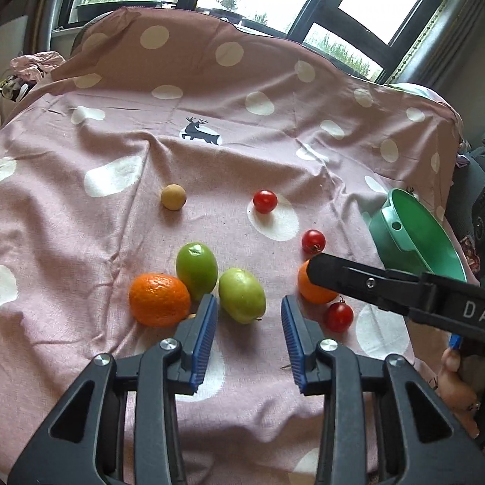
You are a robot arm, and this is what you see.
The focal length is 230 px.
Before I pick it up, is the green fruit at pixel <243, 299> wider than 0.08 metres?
Nope
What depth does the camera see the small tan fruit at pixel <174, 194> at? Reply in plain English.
The scene depth at the small tan fruit at pixel <174, 194> is 0.213 metres.
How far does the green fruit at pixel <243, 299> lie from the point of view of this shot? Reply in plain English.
In camera coordinates, the green fruit at pixel <243, 299> has a depth of 0.159 metres.
